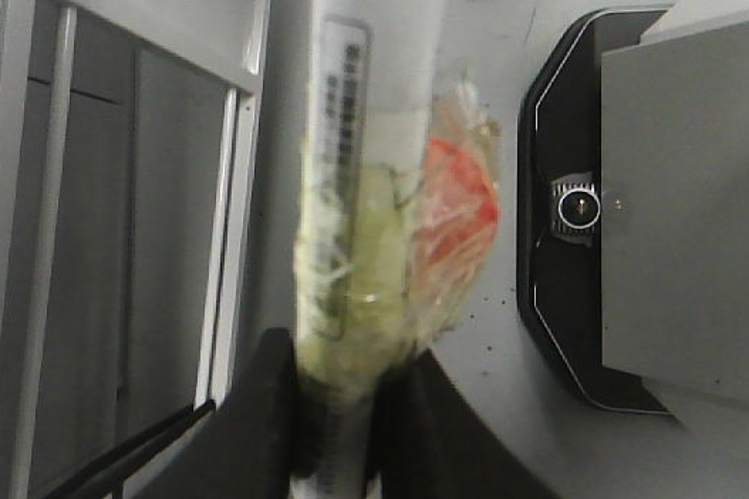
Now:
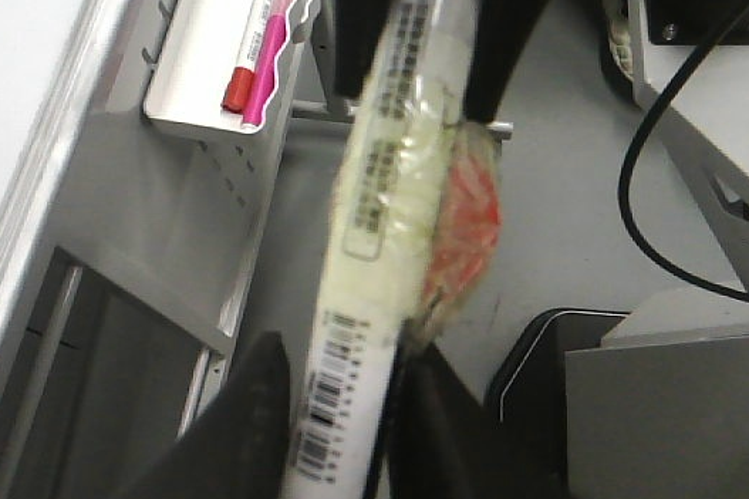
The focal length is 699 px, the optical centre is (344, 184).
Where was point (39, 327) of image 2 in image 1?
[43, 77]
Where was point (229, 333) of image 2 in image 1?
[254, 70]
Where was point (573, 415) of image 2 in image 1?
[607, 115]
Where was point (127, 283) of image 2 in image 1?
[128, 22]
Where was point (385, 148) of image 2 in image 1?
moved
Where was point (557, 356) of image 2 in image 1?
[595, 57]
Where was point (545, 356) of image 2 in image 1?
[582, 59]
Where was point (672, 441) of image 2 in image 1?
[706, 126]
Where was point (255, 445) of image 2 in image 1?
on the gripper
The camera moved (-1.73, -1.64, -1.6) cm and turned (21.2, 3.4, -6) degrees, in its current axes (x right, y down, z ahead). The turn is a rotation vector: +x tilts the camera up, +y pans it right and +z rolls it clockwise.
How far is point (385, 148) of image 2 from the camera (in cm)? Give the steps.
In image 1: it moved, so can't triangulate
Depth by eye: about 10.2 cm
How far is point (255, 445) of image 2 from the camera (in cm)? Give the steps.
In image 1: it moves with the camera, so can't triangulate
Depth by eye: about 7.9 cm
